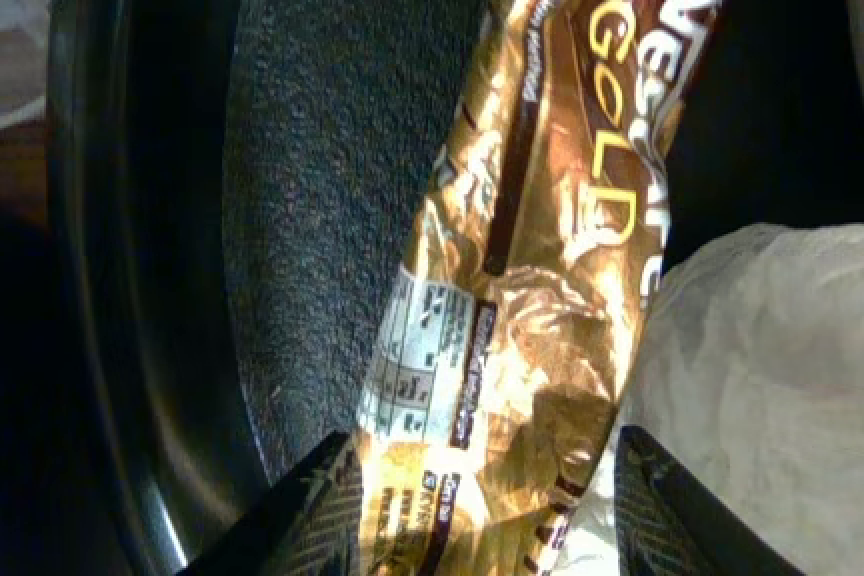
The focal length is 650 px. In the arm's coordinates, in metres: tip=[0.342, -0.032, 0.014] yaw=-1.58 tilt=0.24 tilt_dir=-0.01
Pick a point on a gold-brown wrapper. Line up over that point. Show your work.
Gold-brown wrapper: at (529, 275)
Spot straight below the gripper: (487, 463)
Offset right in the image ~ 0.005 m
Offset up in the image ~ 0.030 m
Image right, in the arm's axes = (cos(yaw), sin(yaw)) = (cos(-1.58), sin(-1.58)) = (-0.009, -1.000)
Image up, in the arm's axes = (-sin(yaw), cos(yaw)) = (1.000, -0.009)
Move = offset right * image right + offset up * image up = 0.005 * (-0.009, -1.000) + 0.030 * (1.000, -0.009) = (0.030, -0.005) m
Goal = tip + move = (0.342, -0.032) + (0.030, -0.005) = (0.372, -0.037) m
Distance to move = sqrt(0.030**2 + (-0.005)**2) = 0.030 m
Lined up already (within 0.02 m)? 0.030 >= 0.02, so no
